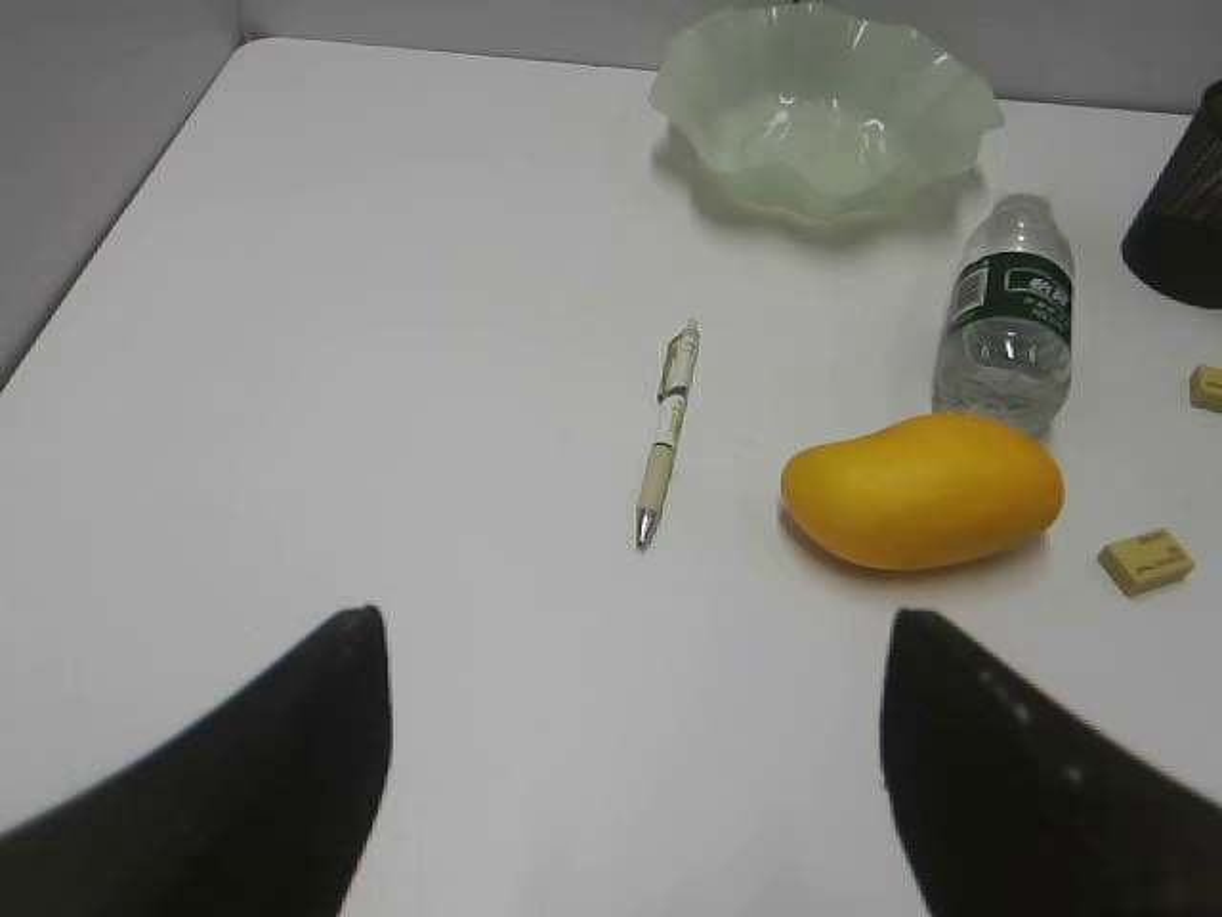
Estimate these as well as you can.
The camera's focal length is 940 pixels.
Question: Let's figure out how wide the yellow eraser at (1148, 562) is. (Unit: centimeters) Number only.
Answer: 2.2

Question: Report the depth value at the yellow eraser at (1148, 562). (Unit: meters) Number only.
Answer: 0.413

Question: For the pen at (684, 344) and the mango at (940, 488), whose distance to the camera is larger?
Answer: pen

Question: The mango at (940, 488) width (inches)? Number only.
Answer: 2.4

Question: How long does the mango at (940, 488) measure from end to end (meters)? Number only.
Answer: 0.109

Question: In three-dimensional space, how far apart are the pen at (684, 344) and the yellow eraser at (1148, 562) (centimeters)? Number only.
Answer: 23.4

